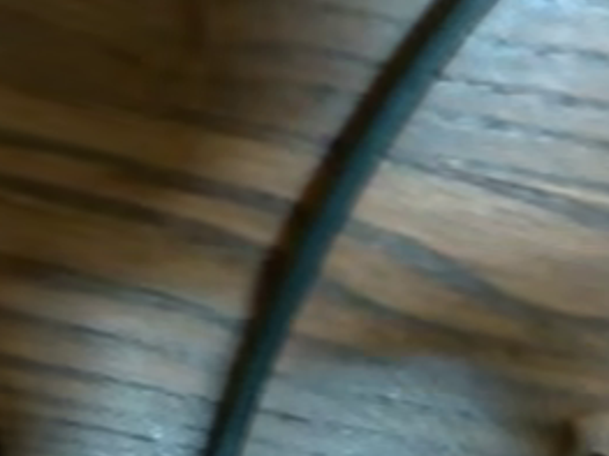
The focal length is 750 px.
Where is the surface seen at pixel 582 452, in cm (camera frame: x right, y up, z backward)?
(3.4, -2.7, -9.2)

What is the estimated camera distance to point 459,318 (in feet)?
0.294

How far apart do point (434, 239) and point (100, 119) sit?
0.129ft

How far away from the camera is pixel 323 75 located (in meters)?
0.079

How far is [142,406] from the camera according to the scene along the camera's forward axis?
0.305ft

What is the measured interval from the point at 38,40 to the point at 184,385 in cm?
4.3

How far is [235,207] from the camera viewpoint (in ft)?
0.276

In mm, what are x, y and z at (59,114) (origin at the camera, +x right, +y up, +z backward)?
(-26, 12, -80)

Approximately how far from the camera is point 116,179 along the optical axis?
0.271 feet

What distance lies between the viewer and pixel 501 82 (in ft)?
0.261

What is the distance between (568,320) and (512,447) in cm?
1.9

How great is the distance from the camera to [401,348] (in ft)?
0.299

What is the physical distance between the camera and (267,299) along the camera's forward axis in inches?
3.47

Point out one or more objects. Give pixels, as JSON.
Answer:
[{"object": "cable", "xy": [290, 267]}]
